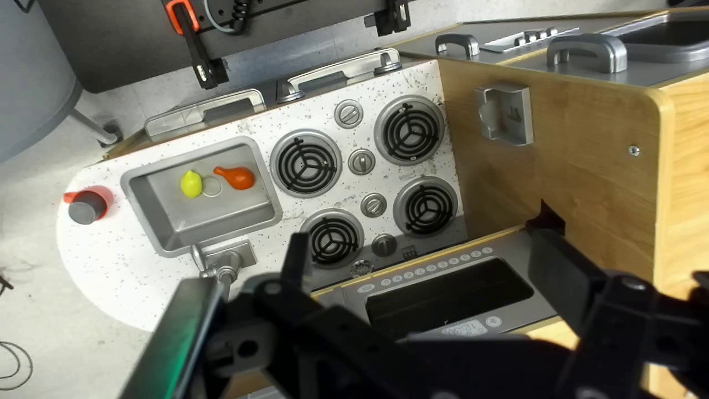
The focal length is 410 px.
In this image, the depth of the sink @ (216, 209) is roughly 82.0 cm.
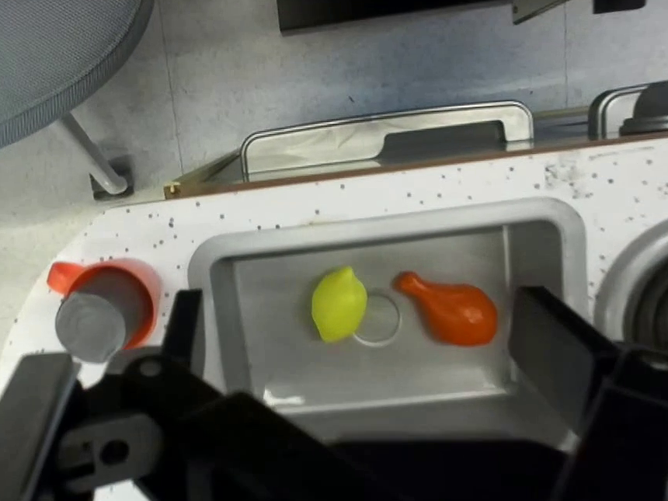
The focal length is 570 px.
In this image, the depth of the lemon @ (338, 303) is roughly 39.7 cm.
